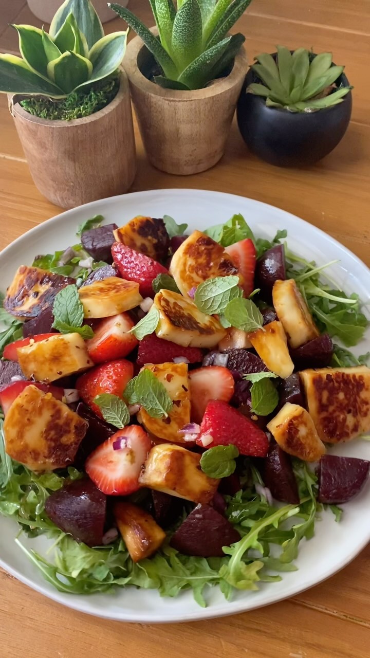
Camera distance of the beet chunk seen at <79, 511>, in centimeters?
~43.2 cm
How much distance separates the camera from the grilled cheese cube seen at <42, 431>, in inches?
~17.6 in
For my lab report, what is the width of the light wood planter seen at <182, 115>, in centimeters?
~9.6 cm
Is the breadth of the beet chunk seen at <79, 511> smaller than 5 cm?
yes
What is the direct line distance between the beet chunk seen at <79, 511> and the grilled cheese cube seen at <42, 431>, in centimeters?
~4.7 cm
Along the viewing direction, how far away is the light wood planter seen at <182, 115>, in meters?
~0.574 m
